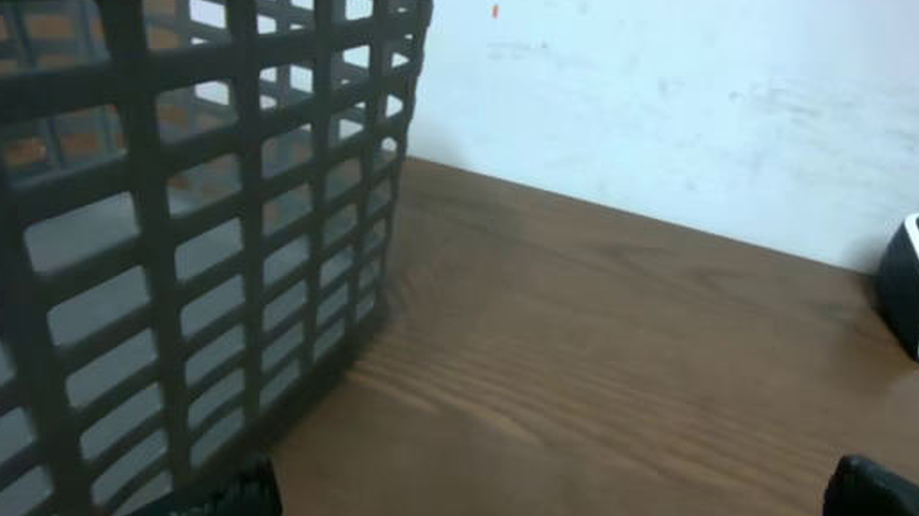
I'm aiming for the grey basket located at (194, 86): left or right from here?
left
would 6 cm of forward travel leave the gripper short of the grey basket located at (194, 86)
yep
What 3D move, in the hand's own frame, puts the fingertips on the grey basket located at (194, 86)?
9.9 cm left, then 5.1 cm up, then 9.8 cm forward
